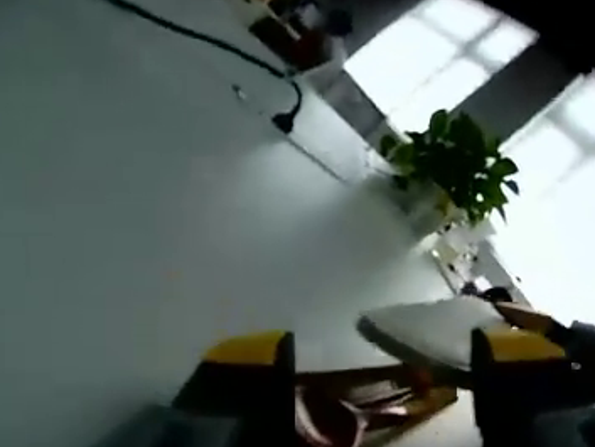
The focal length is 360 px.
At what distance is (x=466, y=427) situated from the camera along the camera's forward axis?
287 millimetres

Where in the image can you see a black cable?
[150,19]

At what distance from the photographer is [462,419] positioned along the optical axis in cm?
29.7

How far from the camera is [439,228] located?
905 millimetres

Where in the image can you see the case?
[368,403]

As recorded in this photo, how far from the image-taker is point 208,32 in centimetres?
53.1

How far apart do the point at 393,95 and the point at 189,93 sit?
3.477m

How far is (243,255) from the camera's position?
23.5cm

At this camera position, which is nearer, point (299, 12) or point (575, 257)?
point (575, 257)

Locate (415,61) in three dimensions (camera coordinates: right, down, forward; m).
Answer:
(1.227, -1.751, 3.361)

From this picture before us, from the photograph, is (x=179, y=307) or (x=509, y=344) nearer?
(x=509, y=344)

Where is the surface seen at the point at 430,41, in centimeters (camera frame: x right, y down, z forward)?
(141.2, -202.2, 332.3)

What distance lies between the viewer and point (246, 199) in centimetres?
29.1

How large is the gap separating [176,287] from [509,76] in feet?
10.845

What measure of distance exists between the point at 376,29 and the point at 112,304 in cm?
464.7

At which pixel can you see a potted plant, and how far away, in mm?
(454, 164), 935 mm

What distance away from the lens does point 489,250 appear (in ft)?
7.461

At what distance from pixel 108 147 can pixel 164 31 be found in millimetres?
261

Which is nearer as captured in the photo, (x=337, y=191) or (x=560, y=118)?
(x=337, y=191)

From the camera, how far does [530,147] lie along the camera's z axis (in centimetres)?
230.2
